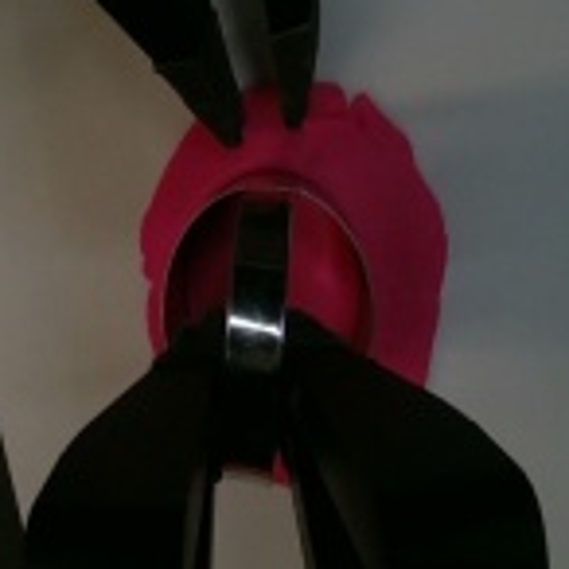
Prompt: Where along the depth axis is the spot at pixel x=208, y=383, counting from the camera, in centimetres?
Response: roughly 10.3 cm

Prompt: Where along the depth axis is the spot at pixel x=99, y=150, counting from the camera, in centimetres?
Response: roughly 20.9 cm

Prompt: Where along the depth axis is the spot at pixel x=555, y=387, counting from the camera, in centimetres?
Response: roughly 20.7 cm

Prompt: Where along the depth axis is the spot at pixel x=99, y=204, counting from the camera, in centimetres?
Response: roughly 21.2 cm

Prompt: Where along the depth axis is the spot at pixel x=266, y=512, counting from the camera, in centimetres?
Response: roughly 22.5 cm

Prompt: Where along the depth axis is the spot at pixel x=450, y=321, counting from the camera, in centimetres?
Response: roughly 20.6 cm

